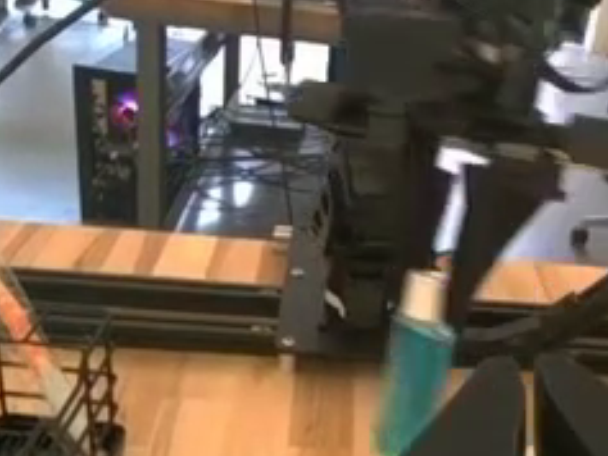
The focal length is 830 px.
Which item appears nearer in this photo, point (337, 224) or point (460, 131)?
point (460, 131)

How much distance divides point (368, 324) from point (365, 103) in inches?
10.73

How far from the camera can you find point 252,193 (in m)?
2.558

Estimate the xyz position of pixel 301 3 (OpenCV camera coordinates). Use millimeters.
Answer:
(3, -464, 1757)

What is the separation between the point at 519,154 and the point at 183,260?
1.506 feet

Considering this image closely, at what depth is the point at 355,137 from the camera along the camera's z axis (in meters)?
0.402

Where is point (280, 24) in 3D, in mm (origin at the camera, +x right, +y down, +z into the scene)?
(-39, -417, 1745)

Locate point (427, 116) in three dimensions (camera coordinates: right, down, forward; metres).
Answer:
(0.055, -0.049, 0.360)

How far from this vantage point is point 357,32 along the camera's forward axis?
0.333 meters

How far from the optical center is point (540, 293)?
73.8 cm

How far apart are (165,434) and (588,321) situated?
1.073 ft

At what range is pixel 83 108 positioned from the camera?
2.517 meters

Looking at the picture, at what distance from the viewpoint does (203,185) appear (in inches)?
101.95

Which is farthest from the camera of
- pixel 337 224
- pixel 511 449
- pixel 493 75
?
pixel 337 224

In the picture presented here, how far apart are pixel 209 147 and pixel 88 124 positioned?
416mm

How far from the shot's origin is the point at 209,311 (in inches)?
26.75

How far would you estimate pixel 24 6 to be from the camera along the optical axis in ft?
13.195

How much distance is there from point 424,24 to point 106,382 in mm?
365

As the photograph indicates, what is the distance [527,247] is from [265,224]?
2.963 feet

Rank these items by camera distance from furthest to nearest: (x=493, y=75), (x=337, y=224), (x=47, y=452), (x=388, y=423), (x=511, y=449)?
1. (x=337, y=224)
2. (x=47, y=452)
3. (x=388, y=423)
4. (x=493, y=75)
5. (x=511, y=449)

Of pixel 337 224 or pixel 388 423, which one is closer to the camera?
pixel 388 423

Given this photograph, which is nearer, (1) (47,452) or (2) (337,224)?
(1) (47,452)

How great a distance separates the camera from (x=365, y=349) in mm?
633
